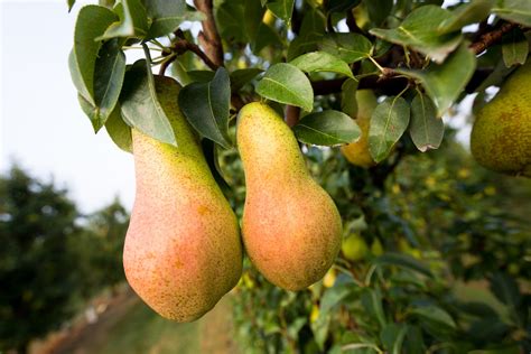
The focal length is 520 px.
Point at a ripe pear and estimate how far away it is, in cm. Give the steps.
Position in the image: (179, 223)
Opposite edges: (164, 80), (188, 319)
Size in pixels = √((188 − 164)² + (319 − 80)²) = 240 px
Actual size ≈ 14.1 cm
Depth = focal length × actual size ÷ size in pixels = 520 × 14.1 ÷ 240 = 30.6 cm
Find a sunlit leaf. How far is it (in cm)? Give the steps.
Position in the image: (327, 129)
Opposite edges: (294, 128), (360, 129)
Size in pixels = √((360 − 294)² + (129 − 128)²) = 66 px
Actual size ≈ 4.2 cm
Depth = focal length × actual size ÷ size in pixels = 520 × 4.2 ÷ 66 = 33.1 cm
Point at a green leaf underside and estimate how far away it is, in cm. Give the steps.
Position in the image: (87, 47)
Opposite edges: (81, 94), (95, 6)
Size in pixels = √((95 − 81)² + (94 − 6)²) = 89 px
Actual size ≈ 4.9 cm
Depth = focal length × actual size ÷ size in pixels = 520 × 4.9 ÷ 89 = 28.6 cm
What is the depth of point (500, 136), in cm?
36.0
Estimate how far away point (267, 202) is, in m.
0.312
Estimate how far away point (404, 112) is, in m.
0.332
